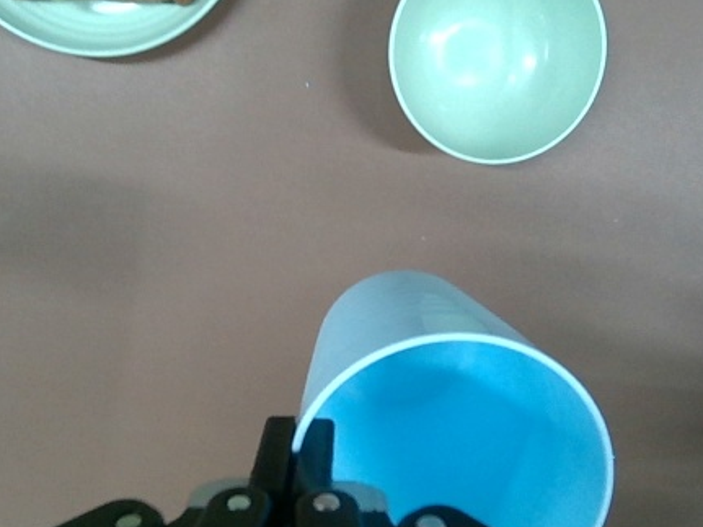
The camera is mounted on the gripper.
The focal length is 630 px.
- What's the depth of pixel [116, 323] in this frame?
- around 45.4 cm
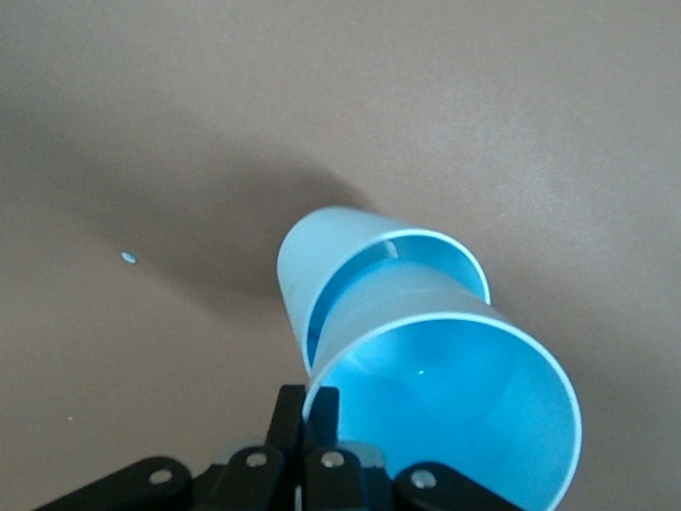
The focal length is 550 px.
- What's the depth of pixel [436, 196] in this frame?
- around 27.7 cm
